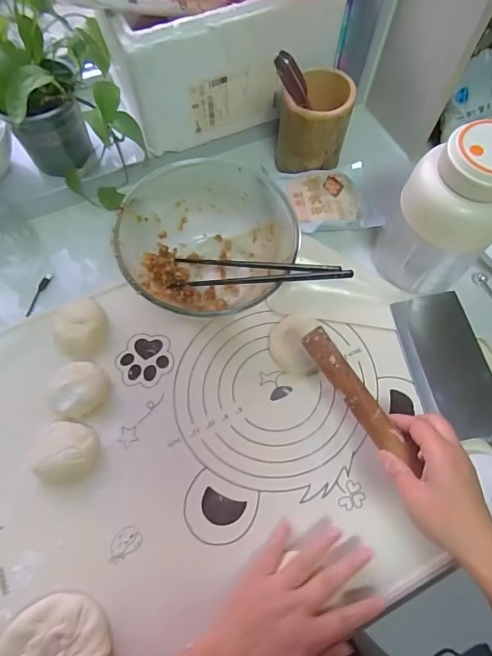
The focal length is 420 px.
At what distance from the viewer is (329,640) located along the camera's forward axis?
0.365 m

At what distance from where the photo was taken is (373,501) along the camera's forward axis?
1.446 ft

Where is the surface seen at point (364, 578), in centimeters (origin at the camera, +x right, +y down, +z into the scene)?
(11.6, 24.6, 40.8)

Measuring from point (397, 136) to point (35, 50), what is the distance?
0.499 m

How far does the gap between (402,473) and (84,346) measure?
1.212ft

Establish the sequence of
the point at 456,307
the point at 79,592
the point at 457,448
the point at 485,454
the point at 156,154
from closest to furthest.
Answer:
the point at 457,448
the point at 79,592
the point at 485,454
the point at 456,307
the point at 156,154

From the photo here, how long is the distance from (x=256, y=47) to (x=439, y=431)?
47.9 cm

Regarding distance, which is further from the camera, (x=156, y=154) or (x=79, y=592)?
(x=156, y=154)

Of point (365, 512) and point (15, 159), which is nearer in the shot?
point (365, 512)

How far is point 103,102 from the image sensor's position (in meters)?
0.455

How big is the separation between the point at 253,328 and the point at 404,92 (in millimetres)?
410

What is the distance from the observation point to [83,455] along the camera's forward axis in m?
0.441

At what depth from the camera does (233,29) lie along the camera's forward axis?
18.54 inches

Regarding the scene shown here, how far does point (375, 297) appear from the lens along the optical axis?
1.742 feet

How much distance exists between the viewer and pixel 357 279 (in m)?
0.542

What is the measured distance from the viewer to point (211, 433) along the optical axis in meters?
0.470

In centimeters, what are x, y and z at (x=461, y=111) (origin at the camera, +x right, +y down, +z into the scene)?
(29.8, -29.9, 57.4)

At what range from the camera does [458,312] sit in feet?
1.696

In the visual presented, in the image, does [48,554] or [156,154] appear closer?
[48,554]

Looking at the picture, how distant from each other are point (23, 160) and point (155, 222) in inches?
8.58

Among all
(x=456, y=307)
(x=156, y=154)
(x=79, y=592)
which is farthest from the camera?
(x=156, y=154)

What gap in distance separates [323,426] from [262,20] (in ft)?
1.539

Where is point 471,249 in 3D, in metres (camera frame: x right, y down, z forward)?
(0.255, -0.089, 0.471)
